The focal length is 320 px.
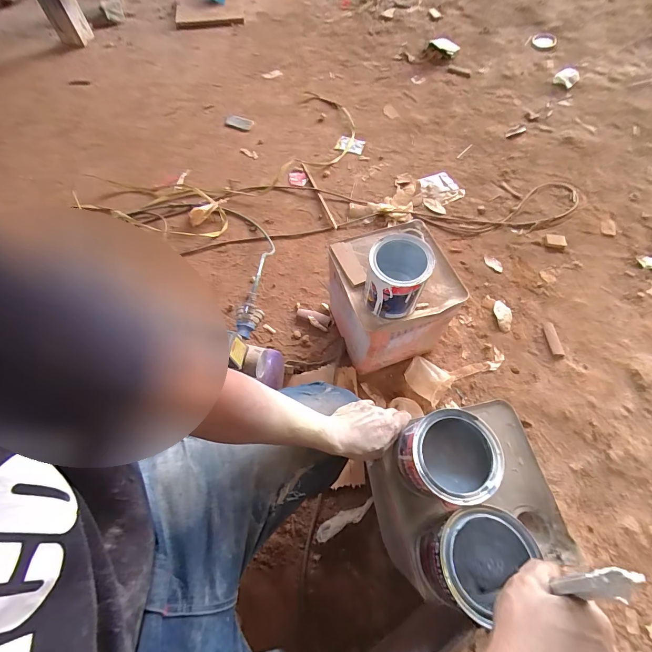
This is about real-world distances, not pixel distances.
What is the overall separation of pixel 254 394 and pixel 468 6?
243.0cm

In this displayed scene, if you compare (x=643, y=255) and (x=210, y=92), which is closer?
(x=643, y=255)

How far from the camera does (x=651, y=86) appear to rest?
1.365 metres

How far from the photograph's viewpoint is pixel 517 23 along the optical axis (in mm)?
1803

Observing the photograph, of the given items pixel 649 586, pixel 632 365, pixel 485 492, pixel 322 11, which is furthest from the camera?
pixel 322 11

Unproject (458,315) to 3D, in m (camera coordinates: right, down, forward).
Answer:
(0.379, -0.029, 0.919)

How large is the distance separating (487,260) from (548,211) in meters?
0.358

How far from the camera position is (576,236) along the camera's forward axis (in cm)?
105.8

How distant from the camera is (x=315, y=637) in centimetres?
61.7

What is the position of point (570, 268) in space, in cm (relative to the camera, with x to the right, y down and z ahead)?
(75.3, -17.5, 99.1)

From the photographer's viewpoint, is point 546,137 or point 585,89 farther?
point 585,89

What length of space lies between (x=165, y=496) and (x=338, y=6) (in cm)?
283.6

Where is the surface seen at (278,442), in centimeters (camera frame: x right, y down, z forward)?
(-6.1, 14.8, 41.0)

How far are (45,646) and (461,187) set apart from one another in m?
1.371

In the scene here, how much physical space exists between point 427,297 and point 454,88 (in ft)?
4.855

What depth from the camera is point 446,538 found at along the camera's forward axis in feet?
1.183

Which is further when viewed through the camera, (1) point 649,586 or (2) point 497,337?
(2) point 497,337

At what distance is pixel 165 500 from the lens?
0.437 m

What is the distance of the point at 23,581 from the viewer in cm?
18.5

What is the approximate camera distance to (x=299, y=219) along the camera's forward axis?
1094 millimetres

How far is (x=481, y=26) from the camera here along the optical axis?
177.8 centimetres

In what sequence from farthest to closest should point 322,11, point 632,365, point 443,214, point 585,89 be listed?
point 322,11
point 585,89
point 443,214
point 632,365

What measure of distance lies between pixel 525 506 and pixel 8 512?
59.1 centimetres
